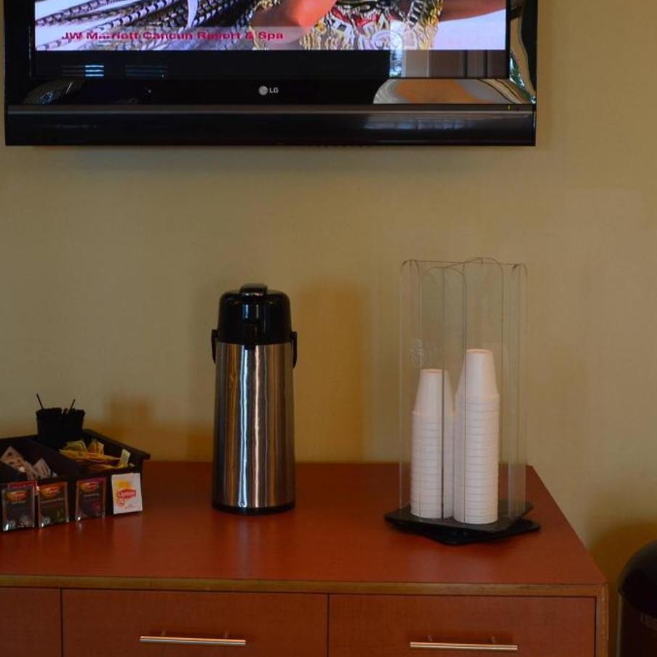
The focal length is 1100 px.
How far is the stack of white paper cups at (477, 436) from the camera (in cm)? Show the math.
Endpoints: (479, 348), (476, 525)
Actual span ≈ 29.5 cm
Span in pixels = √((479 - 476)² + (525 - 348)²) = 177 px
Depth = focal length · actual span / span in pixels = 1100 · 29.5 / 177 = 183.3 cm
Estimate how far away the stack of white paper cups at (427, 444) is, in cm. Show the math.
Endpoints: (431, 368), (427, 520)
Actual span ≈ 25.8 cm
Span in pixels = √((431 - 427)² + (520 - 368)²) = 152 px
Depth = focal length · actual span / span in pixels = 1100 · 25.8 / 152 = 186.7 cm
